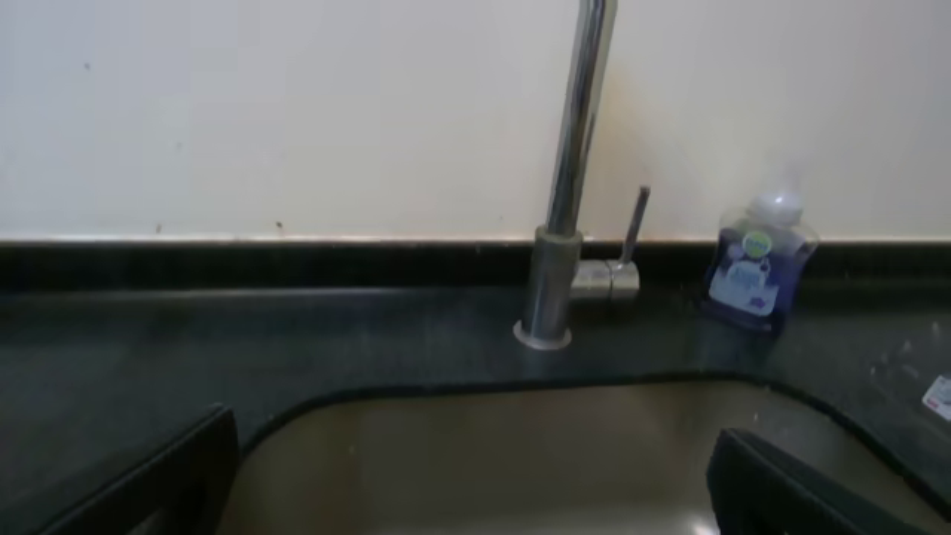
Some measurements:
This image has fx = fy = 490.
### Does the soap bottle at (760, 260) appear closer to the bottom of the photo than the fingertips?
no

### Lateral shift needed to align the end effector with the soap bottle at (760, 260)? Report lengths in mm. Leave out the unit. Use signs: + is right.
+215

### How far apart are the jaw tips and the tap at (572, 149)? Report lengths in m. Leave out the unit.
0.252

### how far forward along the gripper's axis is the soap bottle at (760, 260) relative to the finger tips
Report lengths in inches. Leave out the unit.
11.1

